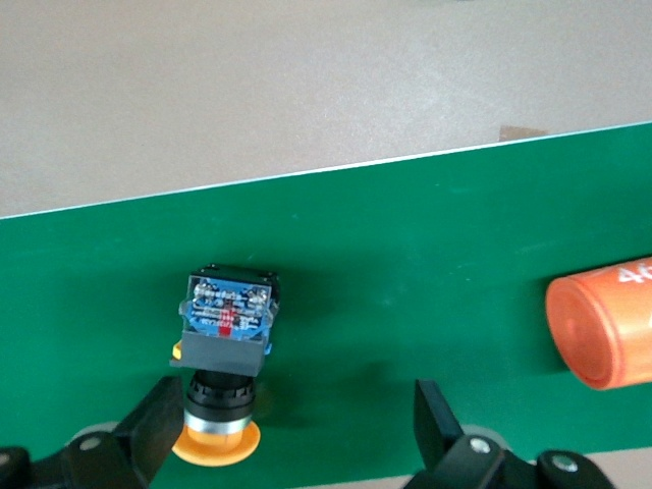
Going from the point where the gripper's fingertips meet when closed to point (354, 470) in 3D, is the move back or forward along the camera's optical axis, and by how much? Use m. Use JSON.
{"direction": "forward", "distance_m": 0.025}

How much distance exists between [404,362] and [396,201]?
7.4 cm

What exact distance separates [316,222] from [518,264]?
92 millimetres

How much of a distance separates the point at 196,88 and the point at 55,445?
0.676ft

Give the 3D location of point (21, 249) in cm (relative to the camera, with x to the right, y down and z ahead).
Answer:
(-14.0, 0.1, 17.9)

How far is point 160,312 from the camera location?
18.2 cm

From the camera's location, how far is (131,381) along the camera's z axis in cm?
18.7

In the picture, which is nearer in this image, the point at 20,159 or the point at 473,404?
the point at 473,404

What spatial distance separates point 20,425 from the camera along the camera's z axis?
19.0 cm

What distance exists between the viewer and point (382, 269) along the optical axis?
0.582ft

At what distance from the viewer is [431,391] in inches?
5.30

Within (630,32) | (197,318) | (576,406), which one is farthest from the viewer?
(630,32)

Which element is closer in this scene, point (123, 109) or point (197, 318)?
point (197, 318)

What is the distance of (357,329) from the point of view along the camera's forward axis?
7.14 inches

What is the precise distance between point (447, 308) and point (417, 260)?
0.086ft

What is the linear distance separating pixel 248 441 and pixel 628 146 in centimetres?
20.6

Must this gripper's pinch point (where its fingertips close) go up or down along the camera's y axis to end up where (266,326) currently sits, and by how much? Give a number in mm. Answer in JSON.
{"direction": "up", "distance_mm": 28}

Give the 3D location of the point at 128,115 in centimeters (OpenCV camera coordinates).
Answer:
(-12.3, -8.0, 24.0)

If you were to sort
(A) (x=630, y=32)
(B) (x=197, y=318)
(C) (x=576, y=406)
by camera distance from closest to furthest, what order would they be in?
(B) (x=197, y=318) < (C) (x=576, y=406) < (A) (x=630, y=32)

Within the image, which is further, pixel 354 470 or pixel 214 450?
pixel 354 470

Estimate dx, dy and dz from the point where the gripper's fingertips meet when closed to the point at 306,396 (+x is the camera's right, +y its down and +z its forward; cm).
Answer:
(0.0, 1.1, 2.2)

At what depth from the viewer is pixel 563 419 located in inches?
7.17

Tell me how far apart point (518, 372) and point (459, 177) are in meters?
0.09

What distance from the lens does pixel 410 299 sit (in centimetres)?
17.9

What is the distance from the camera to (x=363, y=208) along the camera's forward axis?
174 millimetres

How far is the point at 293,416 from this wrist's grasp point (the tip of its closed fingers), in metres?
0.03

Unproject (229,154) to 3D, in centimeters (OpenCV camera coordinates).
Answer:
(-6.1, -5.6, 24.2)
